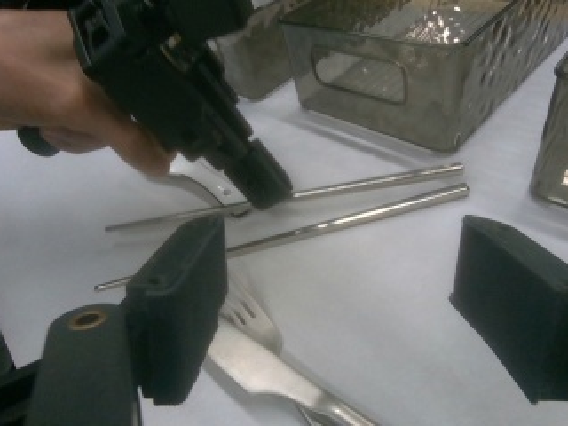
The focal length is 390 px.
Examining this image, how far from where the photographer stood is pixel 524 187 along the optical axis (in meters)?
0.22

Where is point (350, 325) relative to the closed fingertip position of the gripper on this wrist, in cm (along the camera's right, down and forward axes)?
(1.8, 5.0, 8.0)

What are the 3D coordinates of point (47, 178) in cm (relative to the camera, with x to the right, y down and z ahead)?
(-21.6, -3.2, 36.4)

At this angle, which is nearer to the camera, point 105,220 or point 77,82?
point 77,82

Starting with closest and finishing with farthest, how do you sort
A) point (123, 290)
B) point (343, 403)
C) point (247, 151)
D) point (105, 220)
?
point (343, 403)
point (247, 151)
point (123, 290)
point (105, 220)

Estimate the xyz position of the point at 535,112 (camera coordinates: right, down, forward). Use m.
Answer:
(0.181, -0.072, 0.267)

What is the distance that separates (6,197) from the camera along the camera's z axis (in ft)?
1.17

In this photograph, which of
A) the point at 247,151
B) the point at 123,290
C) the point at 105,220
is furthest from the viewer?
the point at 105,220

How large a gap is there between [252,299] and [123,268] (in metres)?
0.10

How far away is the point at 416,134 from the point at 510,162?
0.206 ft

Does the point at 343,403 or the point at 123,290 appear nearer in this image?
the point at 343,403

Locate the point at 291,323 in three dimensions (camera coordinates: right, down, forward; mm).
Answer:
(4, 58, 200)

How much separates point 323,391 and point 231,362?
0.145ft

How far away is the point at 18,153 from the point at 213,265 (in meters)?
0.42

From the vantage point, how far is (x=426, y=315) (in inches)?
7.28

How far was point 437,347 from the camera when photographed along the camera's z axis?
173 millimetres

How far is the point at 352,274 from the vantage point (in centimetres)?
21.2

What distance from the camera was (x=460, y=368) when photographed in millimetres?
164

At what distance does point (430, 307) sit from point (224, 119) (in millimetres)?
151

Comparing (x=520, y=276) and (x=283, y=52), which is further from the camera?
(x=283, y=52)

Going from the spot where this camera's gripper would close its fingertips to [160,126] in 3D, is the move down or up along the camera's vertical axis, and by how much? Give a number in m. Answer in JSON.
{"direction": "up", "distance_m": 0.048}

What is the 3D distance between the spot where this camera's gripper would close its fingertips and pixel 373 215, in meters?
0.13

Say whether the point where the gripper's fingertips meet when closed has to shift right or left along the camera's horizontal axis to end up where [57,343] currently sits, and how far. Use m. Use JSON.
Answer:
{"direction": "left", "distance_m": 0.050}

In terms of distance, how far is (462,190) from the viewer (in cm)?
23.0

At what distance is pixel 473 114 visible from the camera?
0.25 metres

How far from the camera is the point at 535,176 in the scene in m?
0.21

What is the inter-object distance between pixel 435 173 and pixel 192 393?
19.2 centimetres
